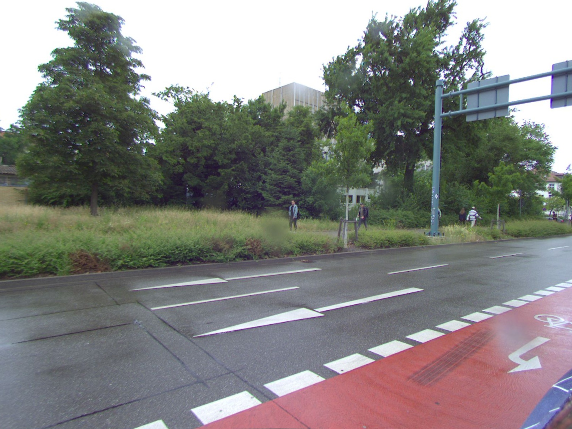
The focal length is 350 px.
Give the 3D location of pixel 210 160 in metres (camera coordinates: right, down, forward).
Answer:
(-6.08, -4.16, 28.17)

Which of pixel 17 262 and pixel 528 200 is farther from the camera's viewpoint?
pixel 528 200

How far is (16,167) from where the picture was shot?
1665 cm

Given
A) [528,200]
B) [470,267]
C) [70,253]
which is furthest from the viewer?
[528,200]

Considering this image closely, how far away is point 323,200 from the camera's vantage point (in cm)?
2370

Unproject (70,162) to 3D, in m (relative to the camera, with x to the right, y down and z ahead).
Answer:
(-10.47, -2.43, 17.01)

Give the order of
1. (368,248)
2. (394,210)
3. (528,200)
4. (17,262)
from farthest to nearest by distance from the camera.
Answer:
(528,200), (394,210), (368,248), (17,262)

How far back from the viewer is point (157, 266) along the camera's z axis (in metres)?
8.78

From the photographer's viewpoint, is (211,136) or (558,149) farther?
(558,149)

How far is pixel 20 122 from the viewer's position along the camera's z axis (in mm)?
16202

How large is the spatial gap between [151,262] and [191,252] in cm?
109

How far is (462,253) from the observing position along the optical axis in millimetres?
13467

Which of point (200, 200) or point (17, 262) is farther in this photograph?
point (200, 200)

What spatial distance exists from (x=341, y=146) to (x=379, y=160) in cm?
2572

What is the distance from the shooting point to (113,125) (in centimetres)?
1708

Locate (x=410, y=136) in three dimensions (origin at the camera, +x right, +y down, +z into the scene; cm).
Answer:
(939, -561, 2680)

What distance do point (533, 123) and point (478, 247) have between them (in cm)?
4263

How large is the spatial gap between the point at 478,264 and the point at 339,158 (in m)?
5.82

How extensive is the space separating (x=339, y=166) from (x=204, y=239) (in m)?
6.22

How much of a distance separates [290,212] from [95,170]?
10.2 meters

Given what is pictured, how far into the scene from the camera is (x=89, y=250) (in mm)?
8003

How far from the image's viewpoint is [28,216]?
1368 centimetres

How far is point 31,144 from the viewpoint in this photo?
1773cm
